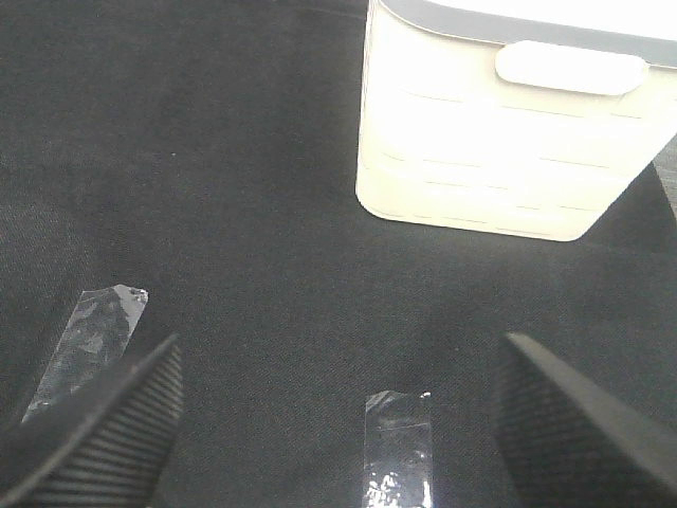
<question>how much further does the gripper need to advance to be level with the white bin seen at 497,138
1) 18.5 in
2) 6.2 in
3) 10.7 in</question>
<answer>3)</answer>
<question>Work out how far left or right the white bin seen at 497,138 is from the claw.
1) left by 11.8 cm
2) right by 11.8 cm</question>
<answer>2)</answer>
